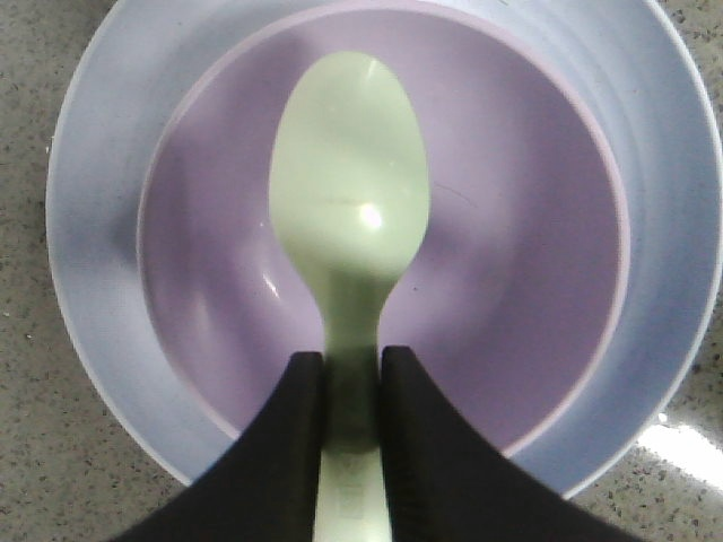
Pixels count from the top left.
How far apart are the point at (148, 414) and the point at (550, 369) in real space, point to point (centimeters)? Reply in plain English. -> It comes to 13.8 centimetres.
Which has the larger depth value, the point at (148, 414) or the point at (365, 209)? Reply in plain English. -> It would be the point at (148, 414).
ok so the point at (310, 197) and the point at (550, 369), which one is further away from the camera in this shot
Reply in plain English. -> The point at (550, 369).
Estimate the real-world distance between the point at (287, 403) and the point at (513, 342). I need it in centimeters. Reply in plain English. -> Estimated: 10.6 centimetres.
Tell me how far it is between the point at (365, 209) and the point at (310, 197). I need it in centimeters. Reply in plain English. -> 1.3 centimetres
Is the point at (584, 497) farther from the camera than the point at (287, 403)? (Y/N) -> Y
